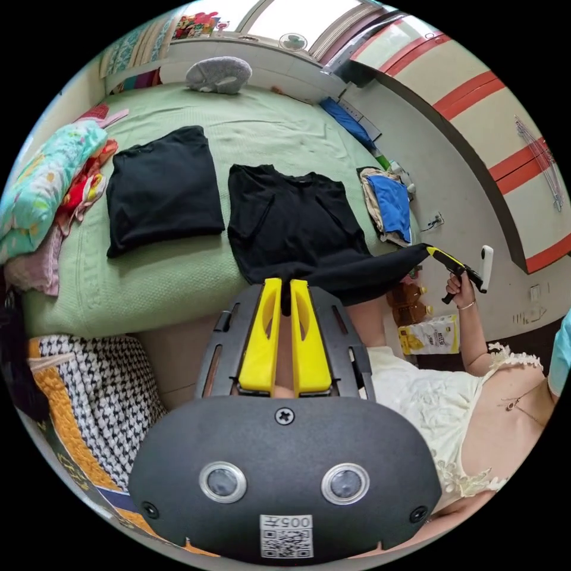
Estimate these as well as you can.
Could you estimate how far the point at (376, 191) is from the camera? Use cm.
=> 57.2 cm
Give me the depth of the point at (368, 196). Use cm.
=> 61.6 cm
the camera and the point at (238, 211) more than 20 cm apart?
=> yes
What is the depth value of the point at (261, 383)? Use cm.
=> 6.2 cm
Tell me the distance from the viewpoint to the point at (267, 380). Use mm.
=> 63 mm
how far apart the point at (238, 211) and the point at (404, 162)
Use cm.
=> 143.2 cm
